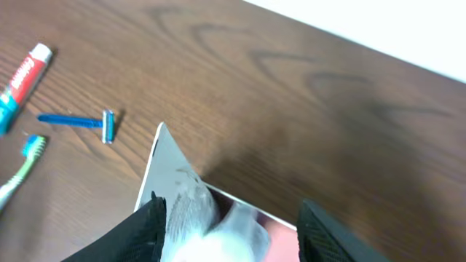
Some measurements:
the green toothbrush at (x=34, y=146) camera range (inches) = 12
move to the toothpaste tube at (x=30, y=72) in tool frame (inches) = 12 to the left, then 0 up, then 11 forward
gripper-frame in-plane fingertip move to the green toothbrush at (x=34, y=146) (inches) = 10 to the left, then 3 down
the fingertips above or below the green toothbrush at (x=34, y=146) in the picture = below
